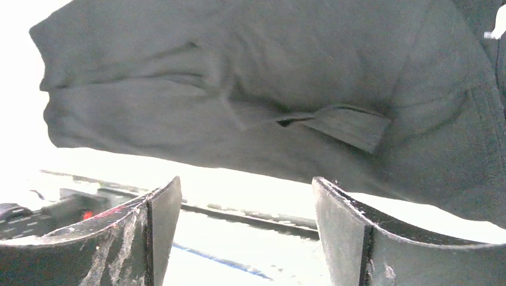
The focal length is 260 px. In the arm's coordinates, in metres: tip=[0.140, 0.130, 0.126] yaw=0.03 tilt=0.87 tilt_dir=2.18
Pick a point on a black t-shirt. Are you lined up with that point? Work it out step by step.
Black t-shirt: at (294, 89)
Going straight down, the gripper lands at: (313, 148)
Offset right in the image ≈ -0.019 m
Offset up in the image ≈ 0.056 m
Image right, in the arm's axes = (cos(yaw), sin(yaw)) = (cos(0.03), sin(0.03)) = (1.000, 0.030)
Image up, in the arm's axes = (-sin(yaw), cos(yaw)) = (-0.030, 1.000)
Move = offset right * image right + offset up * image up = -0.019 * (1.000, 0.030) + 0.056 * (-0.030, 1.000) = (-0.021, 0.055) m
Target = tip + move = (0.140, 0.130) + (-0.021, 0.055) = (0.119, 0.185) m
Length of the move = sqrt((-0.021)^2 + 0.055^2) = 0.059 m
Lined up (within 0.02 m)? 0.059 >= 0.02, so no
